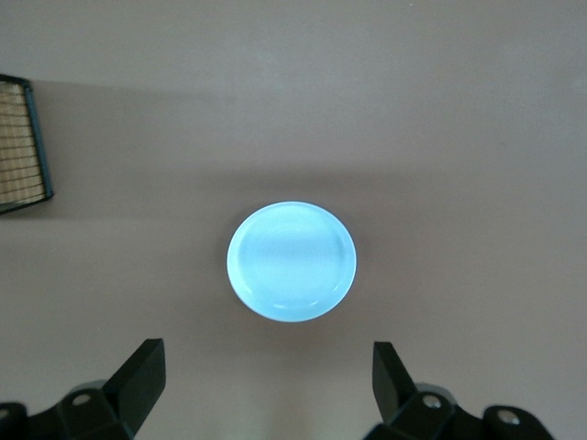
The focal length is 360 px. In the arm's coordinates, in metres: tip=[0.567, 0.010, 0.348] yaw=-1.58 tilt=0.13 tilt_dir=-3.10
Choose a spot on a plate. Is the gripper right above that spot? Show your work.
Plate: pixel (292, 254)
Spot straight below the gripper: (283, 205)
Error right in the image ≈ 0.012 m
Error up in the image ≈ -0.075 m
Image right, in the arm's axes = (cos(yaw), sin(yaw)) = (cos(-1.58), sin(-1.58)) = (-0.009, -1.000)
Image up, in the arm's axes = (-sin(yaw), cos(yaw)) = (1.000, -0.009)
Move = error right * image right + error up * image up = 0.012 * (-0.009, -1.000) + (-0.075) * (1.000, -0.009) = (-0.075, -0.011) m
New position = tip + move = (0.567, 0.010) + (-0.075, -0.011) = (0.492, -0.001) m
Length of the move = sqrt((-0.075)^2 + (-0.011)^2) = 0.076 m
Lined up (within 0.02 m)? 0.076 >= 0.02, so no
